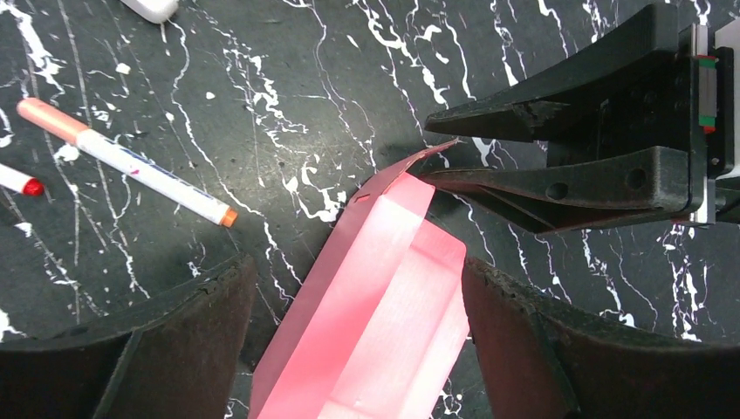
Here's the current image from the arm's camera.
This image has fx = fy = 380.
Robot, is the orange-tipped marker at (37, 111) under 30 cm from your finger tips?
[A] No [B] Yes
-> [B] Yes
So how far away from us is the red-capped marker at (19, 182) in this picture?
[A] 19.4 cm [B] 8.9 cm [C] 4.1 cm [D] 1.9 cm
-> [A] 19.4 cm
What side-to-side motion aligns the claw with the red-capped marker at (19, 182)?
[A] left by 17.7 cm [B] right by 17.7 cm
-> [A] left by 17.7 cm
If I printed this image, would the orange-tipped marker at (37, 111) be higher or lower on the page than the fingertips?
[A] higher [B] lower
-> [A] higher
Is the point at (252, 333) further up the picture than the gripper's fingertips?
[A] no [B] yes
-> [A] no
